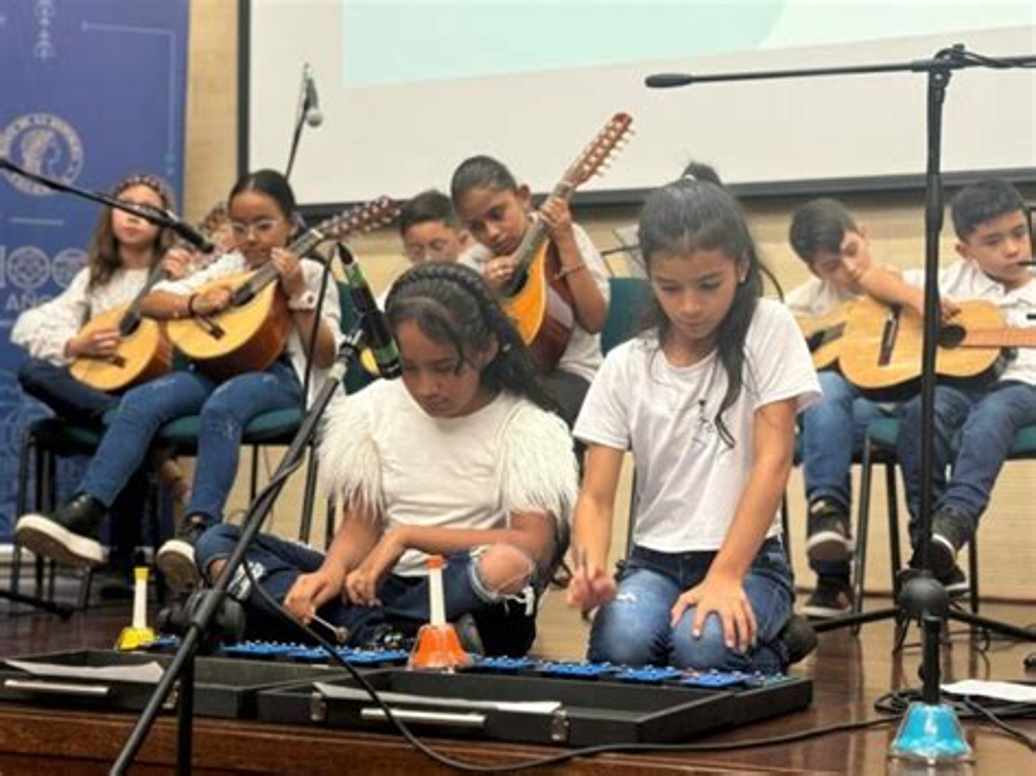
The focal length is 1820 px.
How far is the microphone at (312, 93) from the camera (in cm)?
414.1
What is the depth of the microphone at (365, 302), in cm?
211.3
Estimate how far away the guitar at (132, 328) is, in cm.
447.7
